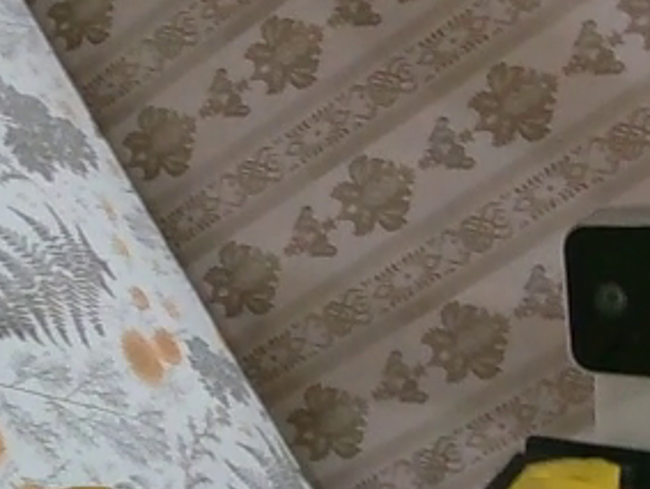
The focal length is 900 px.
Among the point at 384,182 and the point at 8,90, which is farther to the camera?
the point at 384,182

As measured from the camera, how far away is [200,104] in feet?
2.52

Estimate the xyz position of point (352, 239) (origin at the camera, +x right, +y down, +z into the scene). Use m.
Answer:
(0.022, -0.005, 0.744)

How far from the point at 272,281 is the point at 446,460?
0.20 m

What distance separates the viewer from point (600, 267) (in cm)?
23.6

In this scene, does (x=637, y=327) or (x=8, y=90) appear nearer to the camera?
(x=637, y=327)

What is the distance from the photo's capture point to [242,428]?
66.1 centimetres

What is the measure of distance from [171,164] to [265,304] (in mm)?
148

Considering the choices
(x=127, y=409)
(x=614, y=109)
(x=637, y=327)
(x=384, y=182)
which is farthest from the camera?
(x=384, y=182)

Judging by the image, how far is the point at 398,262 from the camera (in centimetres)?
73.5

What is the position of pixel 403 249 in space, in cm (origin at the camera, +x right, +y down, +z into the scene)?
(6.3, 0.3, 73.3)

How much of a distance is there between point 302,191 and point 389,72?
12.2 centimetres

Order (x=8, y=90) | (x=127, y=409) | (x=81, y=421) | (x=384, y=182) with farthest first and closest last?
1. (x=384, y=182)
2. (x=8, y=90)
3. (x=127, y=409)
4. (x=81, y=421)

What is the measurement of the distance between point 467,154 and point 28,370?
1.273 feet

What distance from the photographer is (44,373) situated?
0.49 m

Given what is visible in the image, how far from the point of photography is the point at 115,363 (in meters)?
0.56

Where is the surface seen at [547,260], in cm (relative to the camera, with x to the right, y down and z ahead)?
(17.3, 1.2, 70.5)

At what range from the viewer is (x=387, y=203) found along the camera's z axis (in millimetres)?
734

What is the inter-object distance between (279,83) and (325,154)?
7.3 centimetres

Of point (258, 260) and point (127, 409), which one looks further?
point (258, 260)

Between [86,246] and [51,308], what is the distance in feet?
0.29

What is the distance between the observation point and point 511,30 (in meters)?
0.70

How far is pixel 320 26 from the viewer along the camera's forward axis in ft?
2.42
